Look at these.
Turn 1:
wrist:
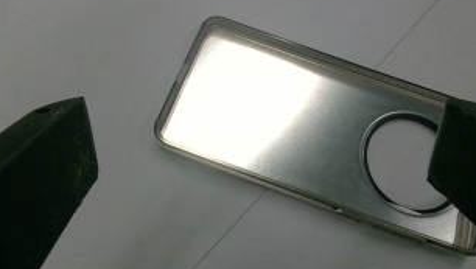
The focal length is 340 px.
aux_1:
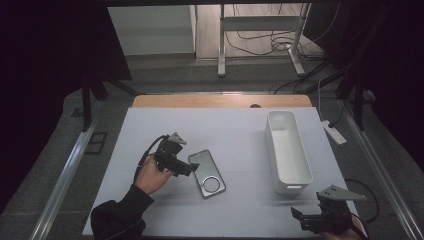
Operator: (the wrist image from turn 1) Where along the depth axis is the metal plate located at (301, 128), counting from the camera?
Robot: I'd estimate 17.9 centimeters.
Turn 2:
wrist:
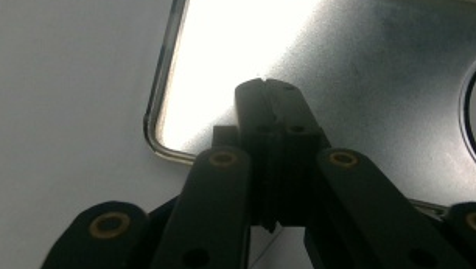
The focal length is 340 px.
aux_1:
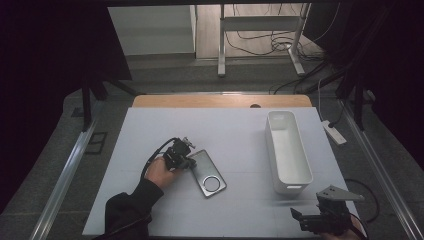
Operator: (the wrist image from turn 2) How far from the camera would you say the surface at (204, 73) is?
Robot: Close to 11.4 centimeters.
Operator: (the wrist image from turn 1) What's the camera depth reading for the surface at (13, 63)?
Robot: Depth: 17.6 centimeters.
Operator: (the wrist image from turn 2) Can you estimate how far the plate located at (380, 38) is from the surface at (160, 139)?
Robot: 8.4 centimeters
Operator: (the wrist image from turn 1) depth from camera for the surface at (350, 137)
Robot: The surface at (350, 137) sits about 17.9 centimeters away.
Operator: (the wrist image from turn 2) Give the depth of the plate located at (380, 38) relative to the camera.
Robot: The plate located at (380, 38) sits about 12.0 centimeters away.
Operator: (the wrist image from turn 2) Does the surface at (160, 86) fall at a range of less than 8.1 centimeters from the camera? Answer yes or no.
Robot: no
